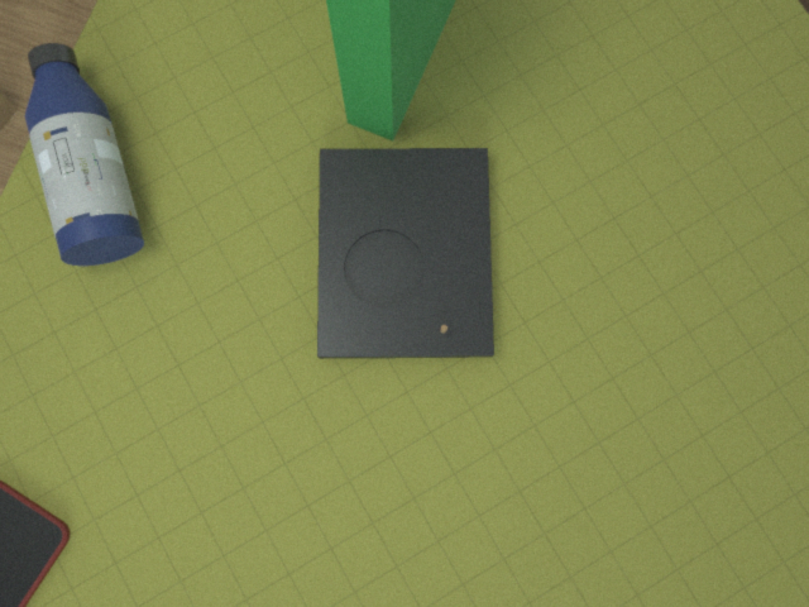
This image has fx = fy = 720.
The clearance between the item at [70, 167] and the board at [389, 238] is 114 mm.
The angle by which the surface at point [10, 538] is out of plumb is 90°.
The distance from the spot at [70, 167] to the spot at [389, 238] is 207 mm.
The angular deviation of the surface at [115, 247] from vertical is 0°.
